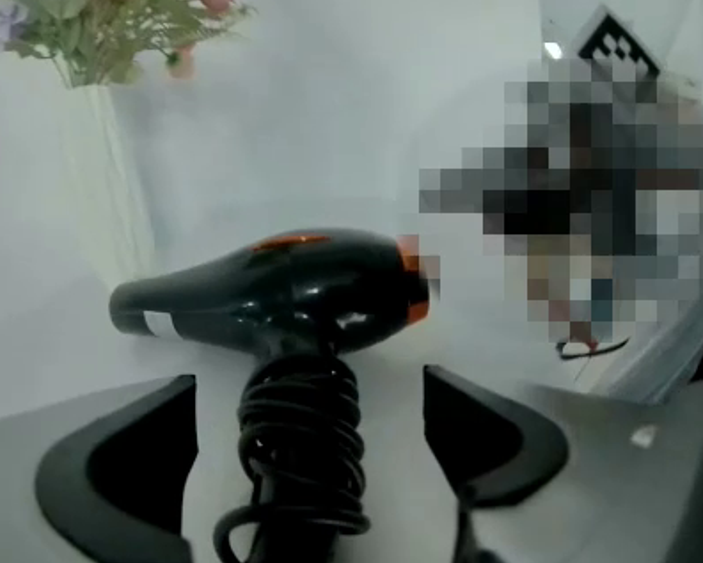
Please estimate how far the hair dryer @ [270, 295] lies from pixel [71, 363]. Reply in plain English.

Around 205 mm.

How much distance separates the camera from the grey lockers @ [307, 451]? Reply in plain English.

This photo doesn't show any grey lockers.

